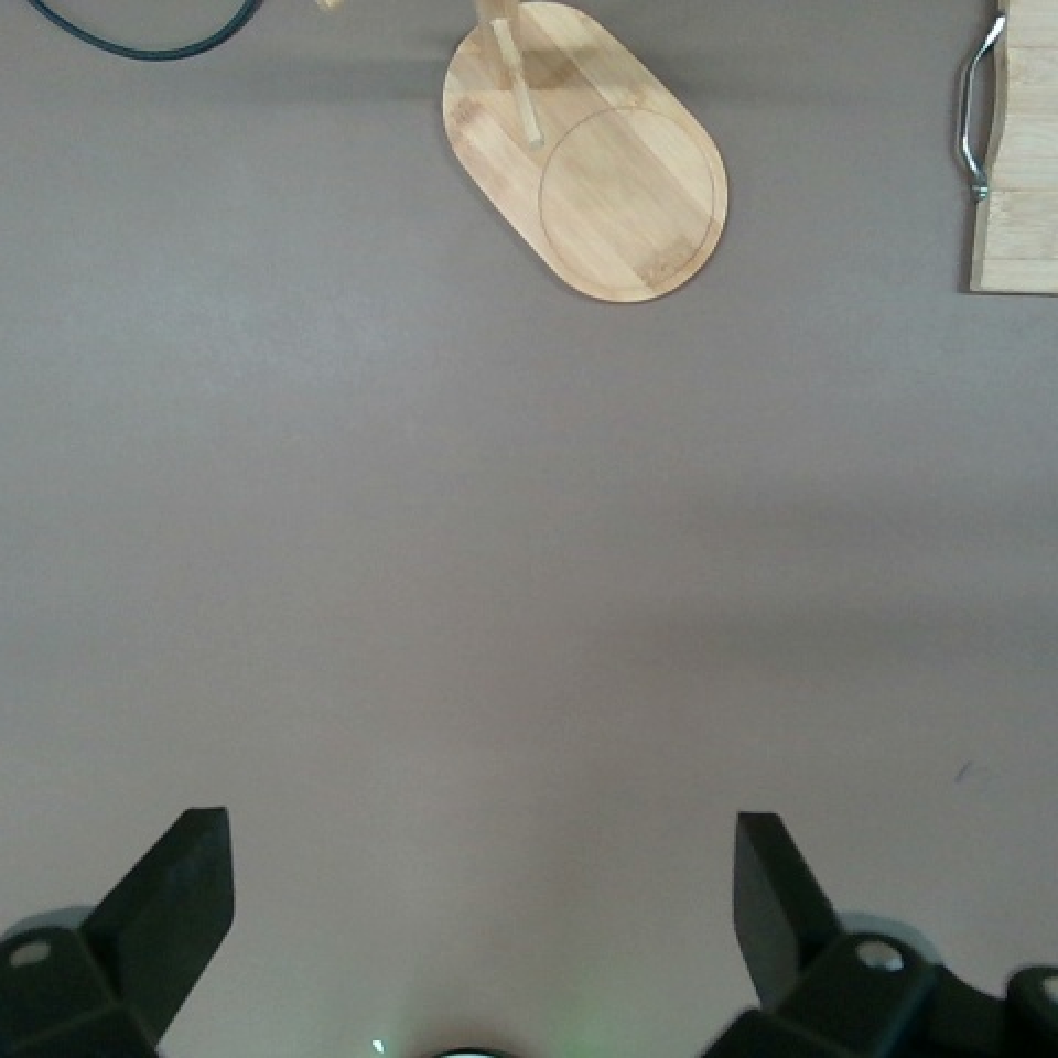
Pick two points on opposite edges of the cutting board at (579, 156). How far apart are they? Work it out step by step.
Physical size ≈ 13.5 cm
Endpoints: (509, 221), (661, 82)
Size in pixels = √((661 − 509)² + (221 − 82)²) = 206 px
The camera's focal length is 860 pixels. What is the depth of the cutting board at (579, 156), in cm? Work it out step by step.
Depth = focal length × physical size ÷ size in pixels = 860 × 13.5 ÷ 206 = 56.4 cm
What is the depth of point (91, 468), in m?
0.623
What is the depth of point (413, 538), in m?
0.630
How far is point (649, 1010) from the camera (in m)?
0.691
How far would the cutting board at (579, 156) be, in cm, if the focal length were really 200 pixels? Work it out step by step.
Depth = focal length × physical size ÷ size in pixels = 200 × 13.5 ÷ 206 = 13.1 cm
